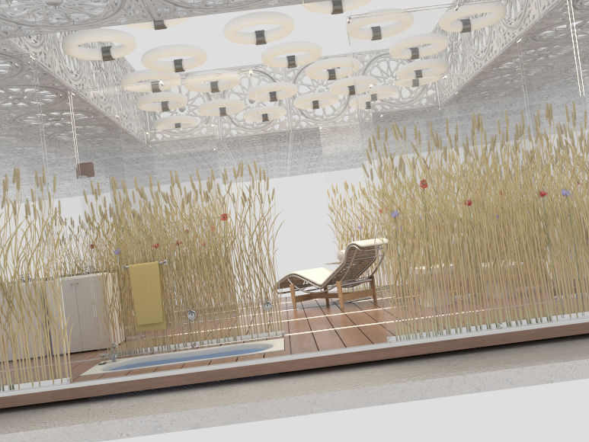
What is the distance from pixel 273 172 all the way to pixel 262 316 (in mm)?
11261

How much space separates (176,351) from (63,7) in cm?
317

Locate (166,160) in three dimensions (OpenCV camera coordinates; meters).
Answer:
(-1.24, -0.59, 6.55)

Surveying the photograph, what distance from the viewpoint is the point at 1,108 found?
529cm

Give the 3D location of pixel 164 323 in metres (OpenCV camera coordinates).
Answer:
(-1.24, 0.98, 6.44)

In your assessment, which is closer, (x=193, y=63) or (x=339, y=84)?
(x=193, y=63)

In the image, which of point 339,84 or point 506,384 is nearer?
point 506,384

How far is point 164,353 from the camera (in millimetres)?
6232

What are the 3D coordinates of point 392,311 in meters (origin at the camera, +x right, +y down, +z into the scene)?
(0.76, 0.71, 5.29)

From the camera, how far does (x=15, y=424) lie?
4801mm

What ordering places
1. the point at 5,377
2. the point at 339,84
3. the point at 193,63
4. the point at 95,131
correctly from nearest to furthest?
1. the point at 5,377
2. the point at 95,131
3. the point at 193,63
4. the point at 339,84

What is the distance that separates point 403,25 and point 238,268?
2710 mm

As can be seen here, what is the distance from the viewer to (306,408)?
4579mm

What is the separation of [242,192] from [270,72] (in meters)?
5.65

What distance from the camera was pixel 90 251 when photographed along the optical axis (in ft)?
21.3

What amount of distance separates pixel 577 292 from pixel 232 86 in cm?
362

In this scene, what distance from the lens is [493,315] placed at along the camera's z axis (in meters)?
5.30

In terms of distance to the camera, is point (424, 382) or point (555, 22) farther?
point (555, 22)

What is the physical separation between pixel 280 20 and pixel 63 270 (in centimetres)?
373

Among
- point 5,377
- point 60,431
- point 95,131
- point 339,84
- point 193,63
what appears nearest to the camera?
point 60,431

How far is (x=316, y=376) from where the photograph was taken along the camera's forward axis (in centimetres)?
517

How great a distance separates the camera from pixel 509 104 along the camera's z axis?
17.6 feet

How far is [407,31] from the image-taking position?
5.37 metres
